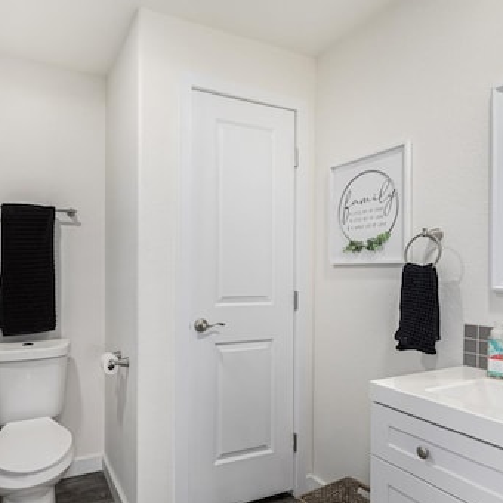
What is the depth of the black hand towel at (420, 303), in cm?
156.3
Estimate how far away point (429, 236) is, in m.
1.632
